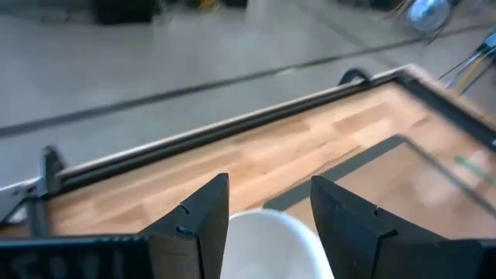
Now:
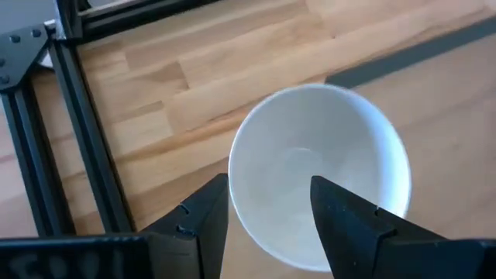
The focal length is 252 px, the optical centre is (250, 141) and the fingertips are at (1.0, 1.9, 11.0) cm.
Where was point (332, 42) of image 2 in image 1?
[262, 177]
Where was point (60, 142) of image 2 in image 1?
out of view
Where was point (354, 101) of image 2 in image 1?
[288, 223]
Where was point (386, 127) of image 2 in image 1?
[315, 243]
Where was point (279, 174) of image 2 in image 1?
out of view
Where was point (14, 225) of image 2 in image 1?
out of view
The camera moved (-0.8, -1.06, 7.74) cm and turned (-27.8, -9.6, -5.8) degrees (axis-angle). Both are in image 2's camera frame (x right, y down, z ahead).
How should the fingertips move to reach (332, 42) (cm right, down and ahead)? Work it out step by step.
In image 1: (262, 177)
Lens distortion: small
Without the rotation = (262, 177) rotated by (27.8, 9.6, 5.8) degrees = (310, 54)
Parallax in x = 310 - 332 = -22 px
Pixels from centre = 310 - 250 = 60 px
Depth = (focal length * move right - pixels from centre * move ahead) / parallax = (252 * (-0.8) - 60 * 7.74) / (-22) = (-201.6 - 464.4) / (-22) = -666 / (-22) = 30.3 cm
Right of the camera ≈ 10.0 cm
Down from the camera ≈ -12.1 cm
Offset = (right, down, depth) - fingertips = (10.0, -12.1, 30.3) - (1.0, 1.9, 11.0) = (9.0, -14.0, 19.3) cm
Between the fingers? no
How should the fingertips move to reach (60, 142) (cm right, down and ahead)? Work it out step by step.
In image 1: out of view, so can't triangulate
Estimated depth ≈ 26.0 cm
Right of the camera ≈ -19.8 cm
Down from the camera ≈ 0.1 cm
Offset = (right, down, depth) - fingertips = (-19.8, 0.1, 26.0) - (1.0, 1.9, 11.0) = (-20.8, -1.8, 15.0) cm
Between the fingers? no
